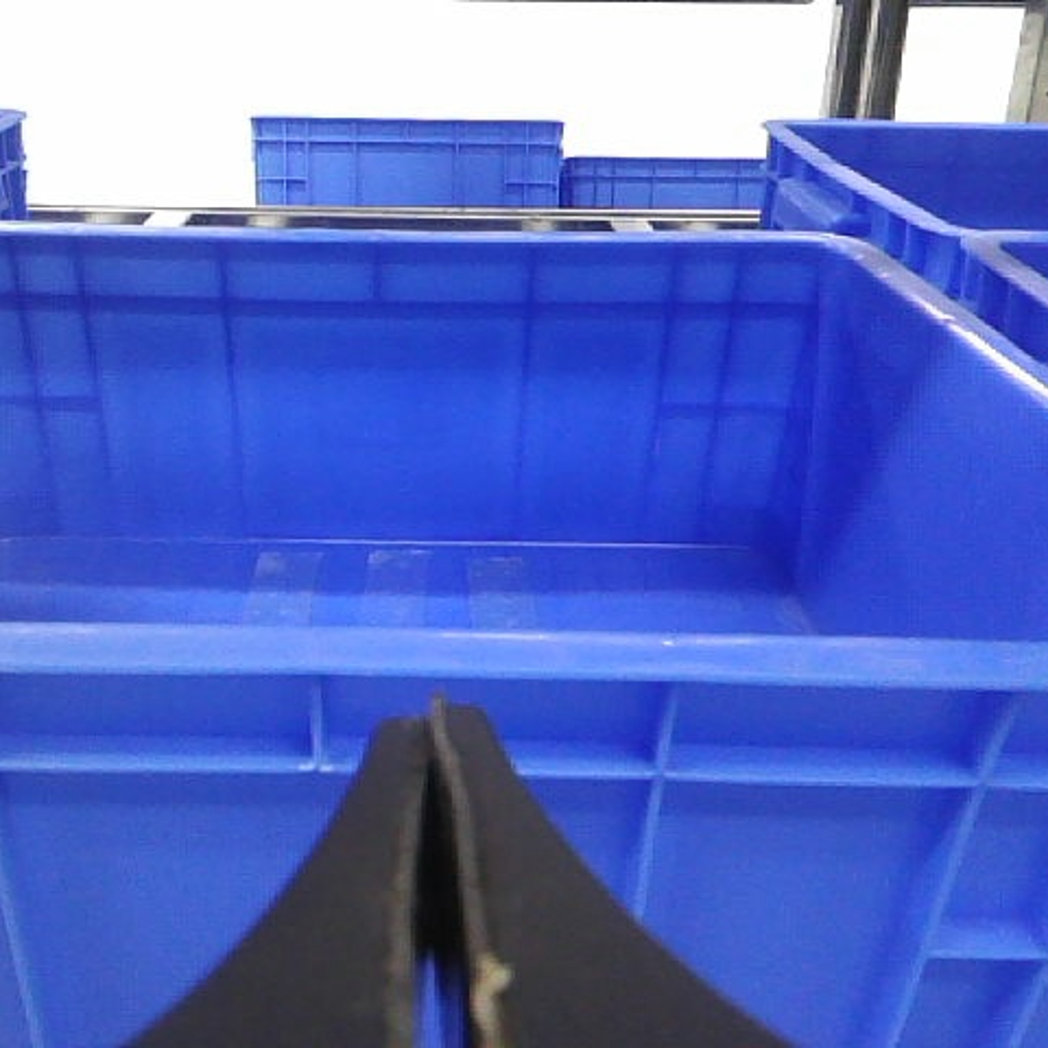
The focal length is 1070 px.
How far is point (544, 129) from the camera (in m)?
1.34
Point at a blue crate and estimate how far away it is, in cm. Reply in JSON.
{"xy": [313, 158], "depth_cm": 135.7}
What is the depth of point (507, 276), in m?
0.47
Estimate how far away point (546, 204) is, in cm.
137.1
